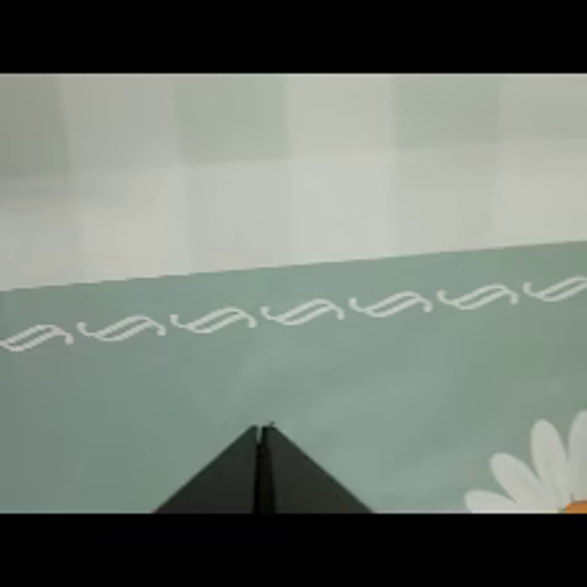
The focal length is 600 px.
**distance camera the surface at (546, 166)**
9.4 inches

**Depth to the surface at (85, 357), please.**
9.5 inches

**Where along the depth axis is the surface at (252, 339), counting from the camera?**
9.7 inches

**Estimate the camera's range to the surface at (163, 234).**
9.2 inches

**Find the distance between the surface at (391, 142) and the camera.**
9.1 inches

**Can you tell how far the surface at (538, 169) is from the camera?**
9.4 inches

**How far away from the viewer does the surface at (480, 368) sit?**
10.1 inches

